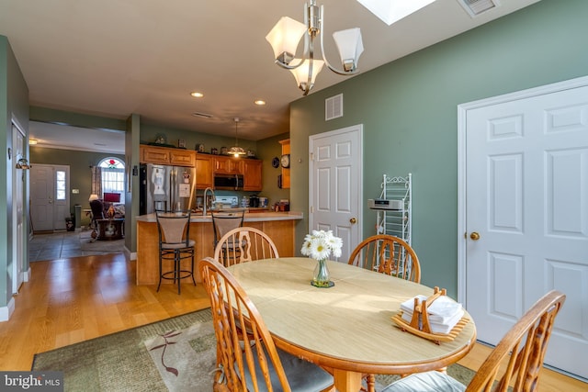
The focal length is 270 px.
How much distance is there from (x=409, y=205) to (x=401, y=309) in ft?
5.98

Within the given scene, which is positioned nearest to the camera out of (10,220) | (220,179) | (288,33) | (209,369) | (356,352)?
(356,352)

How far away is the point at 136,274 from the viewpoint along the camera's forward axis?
151 inches

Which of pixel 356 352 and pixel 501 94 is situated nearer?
pixel 356 352

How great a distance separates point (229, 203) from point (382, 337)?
240 inches

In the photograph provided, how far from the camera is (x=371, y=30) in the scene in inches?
95.0

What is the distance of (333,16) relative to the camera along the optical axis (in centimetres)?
223

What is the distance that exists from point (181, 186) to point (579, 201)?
5.70m

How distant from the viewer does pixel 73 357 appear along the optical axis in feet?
6.59

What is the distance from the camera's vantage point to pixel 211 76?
3.36 m

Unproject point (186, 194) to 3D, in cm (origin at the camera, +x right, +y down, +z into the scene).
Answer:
(-227, -4, 573)

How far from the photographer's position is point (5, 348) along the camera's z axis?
2121mm

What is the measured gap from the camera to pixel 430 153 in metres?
2.64

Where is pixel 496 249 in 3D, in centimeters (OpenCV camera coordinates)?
(166, 44, 224)

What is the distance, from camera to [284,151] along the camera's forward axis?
5.50 meters

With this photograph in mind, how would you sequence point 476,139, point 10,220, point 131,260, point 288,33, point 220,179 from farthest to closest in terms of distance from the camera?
point 220,179, point 131,260, point 10,220, point 476,139, point 288,33

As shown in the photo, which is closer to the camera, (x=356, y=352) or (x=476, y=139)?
(x=356, y=352)

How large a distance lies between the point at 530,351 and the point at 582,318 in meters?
1.74

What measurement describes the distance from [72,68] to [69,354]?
3033 mm

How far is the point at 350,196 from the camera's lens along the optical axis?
133 inches

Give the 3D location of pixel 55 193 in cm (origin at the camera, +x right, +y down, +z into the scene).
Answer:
(-764, -9, 874)

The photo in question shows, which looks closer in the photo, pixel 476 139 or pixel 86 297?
pixel 476 139

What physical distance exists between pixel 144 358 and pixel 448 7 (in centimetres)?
353
